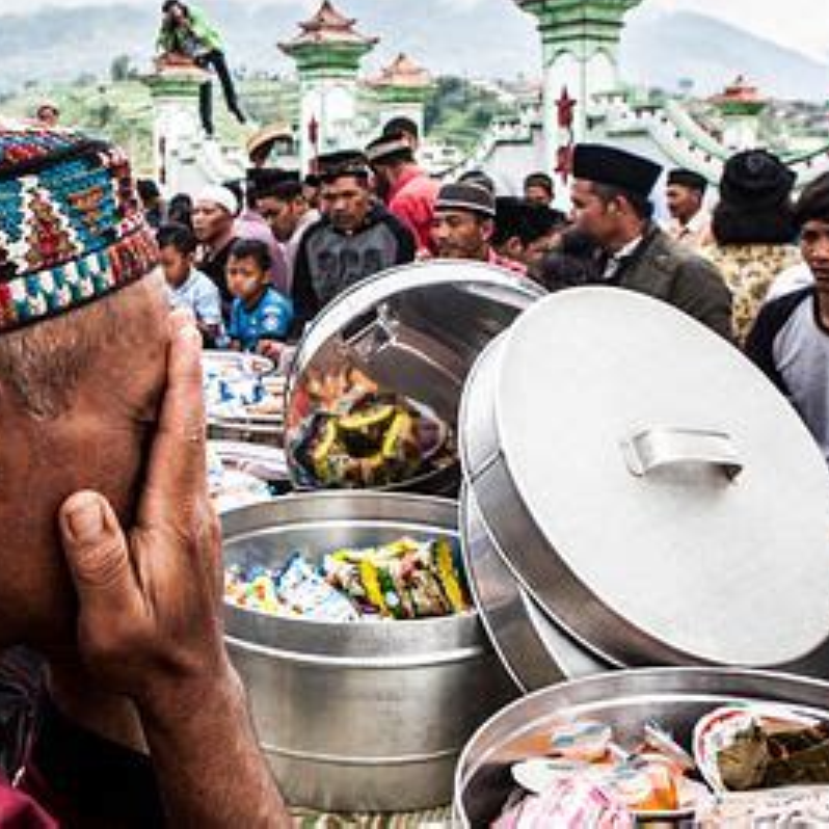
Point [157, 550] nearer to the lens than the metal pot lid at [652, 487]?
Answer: yes
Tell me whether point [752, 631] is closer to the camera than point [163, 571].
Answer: no
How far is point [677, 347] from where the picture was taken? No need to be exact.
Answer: That's 118 centimeters.
